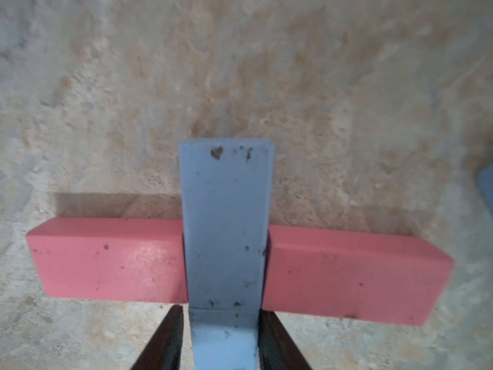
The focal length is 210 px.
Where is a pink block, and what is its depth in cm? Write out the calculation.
Location: (368, 277)
Edges: (267, 266), (445, 284)
Span in pixels = sqrt((445 - 267)^2 + (284 - 266)^2) = 179 px
Actual span ≈ 6.1 cm
Depth = focal length * actual span / span in pixels = 210 * 6.1 / 179 = 7.2 cm
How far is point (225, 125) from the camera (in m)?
0.07
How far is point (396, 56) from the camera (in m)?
0.06
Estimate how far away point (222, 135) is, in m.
0.07
